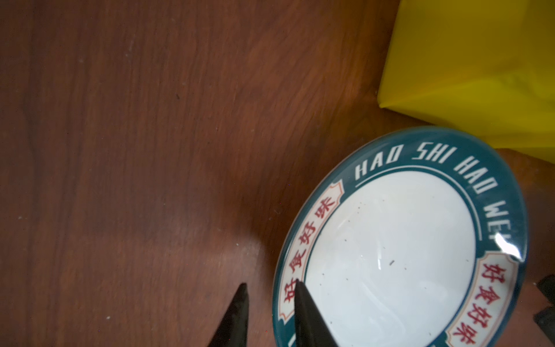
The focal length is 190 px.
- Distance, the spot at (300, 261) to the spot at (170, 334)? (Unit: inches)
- approx. 4.2 inches
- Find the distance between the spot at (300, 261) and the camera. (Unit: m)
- approx. 0.131 metres
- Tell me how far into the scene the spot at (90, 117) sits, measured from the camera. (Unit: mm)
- approx. 115 millimetres
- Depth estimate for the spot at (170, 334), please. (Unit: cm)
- approx. 14.1 centimetres
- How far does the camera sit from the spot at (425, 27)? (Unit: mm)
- approx. 110 millimetres
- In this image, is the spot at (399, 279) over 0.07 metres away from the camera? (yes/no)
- yes
